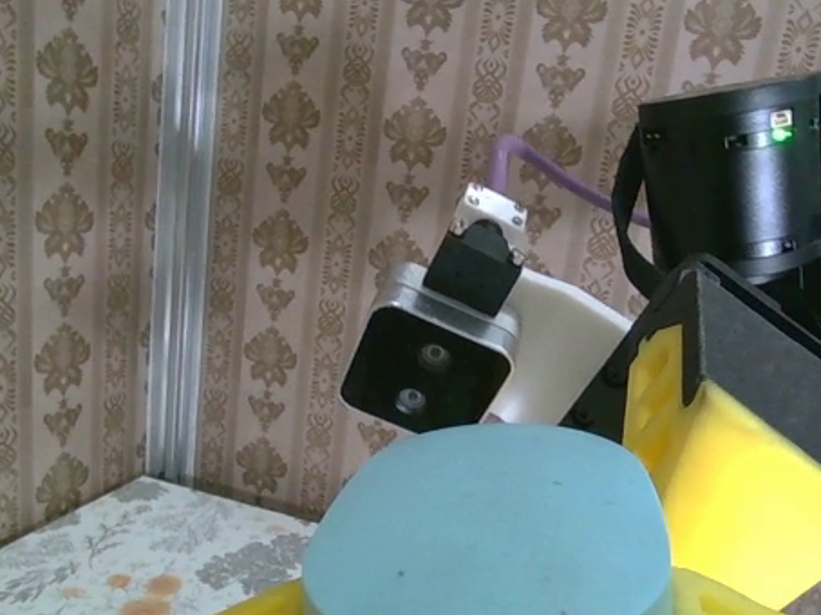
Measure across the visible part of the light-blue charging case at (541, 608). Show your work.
True span ≈ 3.5 cm
Opposite edges: (304, 608), (671, 608)
Span in the image = 671 - 304 = 367 px
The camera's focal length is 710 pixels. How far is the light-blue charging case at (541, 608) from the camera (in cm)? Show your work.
Depth = focal length × true span / span in the image = 710 × 3.5 / 367 = 6.8 cm
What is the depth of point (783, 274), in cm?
22.8
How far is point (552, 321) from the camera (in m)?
0.20
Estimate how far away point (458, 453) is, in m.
0.09
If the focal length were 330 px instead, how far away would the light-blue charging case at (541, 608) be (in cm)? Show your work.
Depth = focal length × true span / span in the image = 330 × 3.5 / 367 = 3.1 cm
